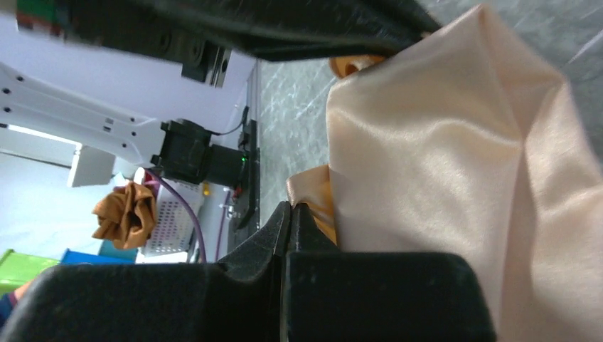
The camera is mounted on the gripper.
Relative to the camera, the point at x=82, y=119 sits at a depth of 35.6 cm.
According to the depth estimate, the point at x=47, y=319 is 3.0 cm from the camera.
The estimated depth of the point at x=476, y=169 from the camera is 11.1 cm.
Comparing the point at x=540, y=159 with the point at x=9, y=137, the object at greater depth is the point at x=9, y=137.
